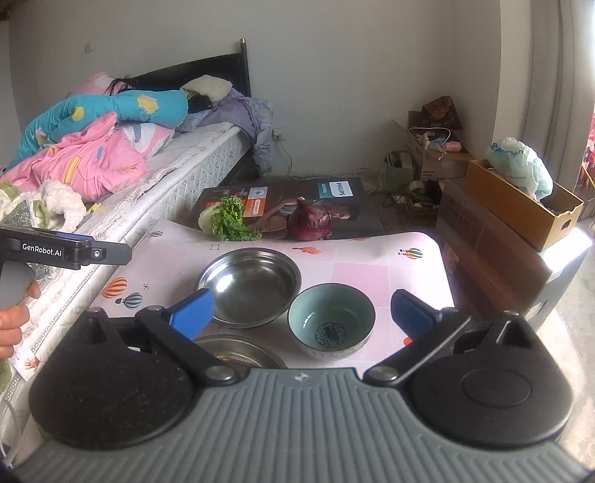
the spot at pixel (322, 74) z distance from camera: 154.3 cm
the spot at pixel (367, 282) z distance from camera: 46.8 cm
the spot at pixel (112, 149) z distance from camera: 80.9 cm
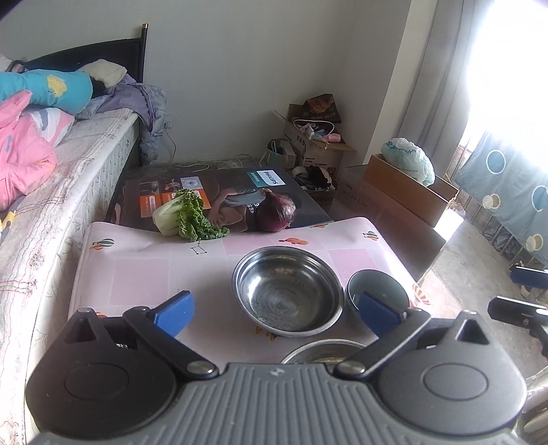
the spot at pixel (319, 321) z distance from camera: 35.9 cm
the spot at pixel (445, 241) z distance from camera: 81.8 cm
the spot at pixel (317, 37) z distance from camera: 135.0 cm
